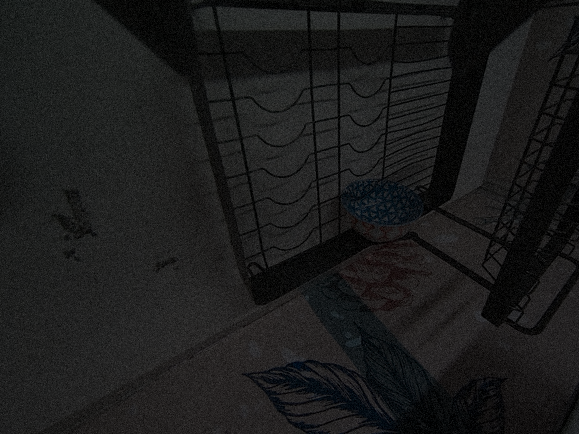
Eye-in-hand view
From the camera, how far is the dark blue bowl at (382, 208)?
0.374 m

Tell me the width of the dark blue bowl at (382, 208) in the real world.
0.108 m

